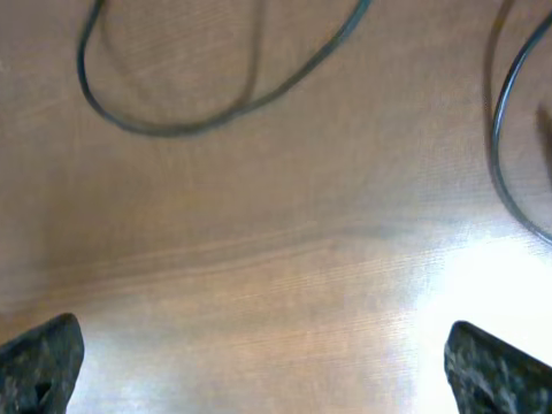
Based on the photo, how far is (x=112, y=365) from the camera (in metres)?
0.37

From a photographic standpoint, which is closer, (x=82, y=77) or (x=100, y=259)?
(x=82, y=77)

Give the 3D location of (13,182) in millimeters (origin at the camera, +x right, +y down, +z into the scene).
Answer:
(-245, -23, 339)

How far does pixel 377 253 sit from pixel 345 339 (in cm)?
8.4

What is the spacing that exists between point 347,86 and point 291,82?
0.140 ft

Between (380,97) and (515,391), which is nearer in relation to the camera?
(515,391)

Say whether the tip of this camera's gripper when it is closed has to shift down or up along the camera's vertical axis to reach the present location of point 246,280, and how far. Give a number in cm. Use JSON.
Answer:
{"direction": "down", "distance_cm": 3.0}

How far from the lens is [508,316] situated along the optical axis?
304 mm

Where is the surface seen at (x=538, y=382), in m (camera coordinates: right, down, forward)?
(0.046, 0.031, 0.066)

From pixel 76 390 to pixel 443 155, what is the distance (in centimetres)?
41.8

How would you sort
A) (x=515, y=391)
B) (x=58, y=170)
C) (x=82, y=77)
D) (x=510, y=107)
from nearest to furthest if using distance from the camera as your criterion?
(x=515, y=391), (x=510, y=107), (x=82, y=77), (x=58, y=170)

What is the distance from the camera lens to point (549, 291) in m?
0.29

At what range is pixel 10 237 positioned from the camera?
0.35 metres

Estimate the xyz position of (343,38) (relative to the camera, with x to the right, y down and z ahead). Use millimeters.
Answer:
(49, -124, 275)

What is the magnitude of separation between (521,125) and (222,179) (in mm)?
228

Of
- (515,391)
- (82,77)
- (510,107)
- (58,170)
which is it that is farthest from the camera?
(58,170)

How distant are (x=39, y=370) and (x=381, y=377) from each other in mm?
315

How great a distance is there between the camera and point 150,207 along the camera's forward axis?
0.33m

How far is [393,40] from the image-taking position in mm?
270

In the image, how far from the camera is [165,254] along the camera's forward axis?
334 mm

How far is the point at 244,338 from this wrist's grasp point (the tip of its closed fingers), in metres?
0.26

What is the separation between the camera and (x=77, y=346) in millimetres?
92

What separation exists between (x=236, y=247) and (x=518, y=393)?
10.40 inches

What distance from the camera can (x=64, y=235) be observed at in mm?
344

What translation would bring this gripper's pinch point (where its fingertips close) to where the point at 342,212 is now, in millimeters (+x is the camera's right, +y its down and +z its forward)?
(56, -30, 208)

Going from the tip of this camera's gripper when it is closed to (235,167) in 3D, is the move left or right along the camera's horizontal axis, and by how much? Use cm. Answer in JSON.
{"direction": "left", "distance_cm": 3.1}

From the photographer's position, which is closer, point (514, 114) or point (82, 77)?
point (514, 114)
